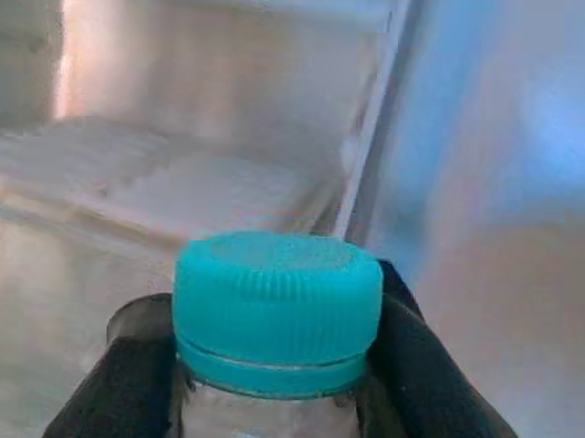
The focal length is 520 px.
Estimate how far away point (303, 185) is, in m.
0.436
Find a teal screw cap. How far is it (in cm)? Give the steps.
Position in the image: (273, 361)
Endpoints: (174, 307), (378, 324)
Apparent size = sqrt((378 - 174)^2 + (324 - 307)^2) = 205 px
True size ≈ 2.9 cm
Depth = focal length * true size / apparent size = 520 * 2.9 / 205 = 7.4 cm
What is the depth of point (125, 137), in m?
0.454
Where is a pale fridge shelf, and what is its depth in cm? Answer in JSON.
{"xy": [100, 178], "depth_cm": 34.1}
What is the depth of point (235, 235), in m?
0.087
